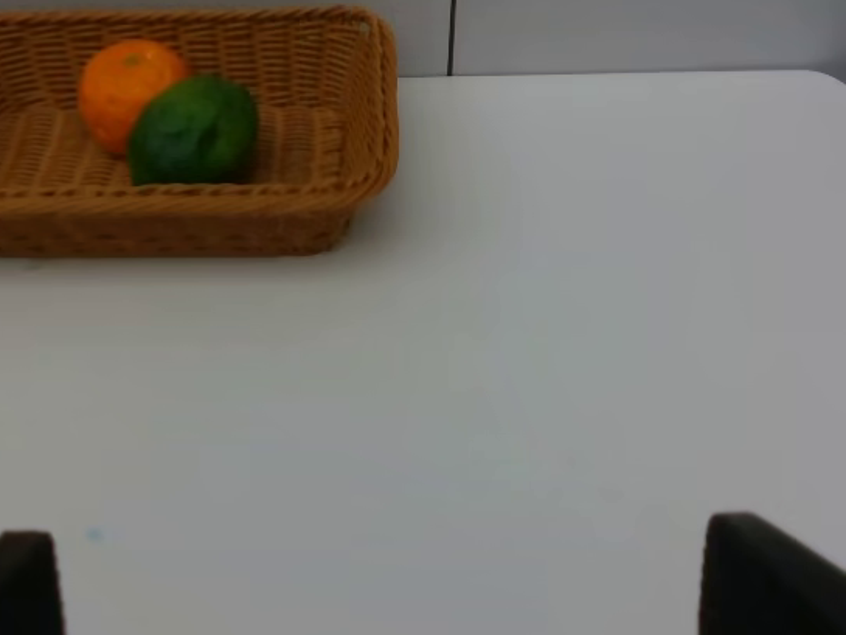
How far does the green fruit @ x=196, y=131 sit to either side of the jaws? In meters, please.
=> Left by 0.076 m
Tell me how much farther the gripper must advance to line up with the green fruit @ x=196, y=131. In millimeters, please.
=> Around 427 mm
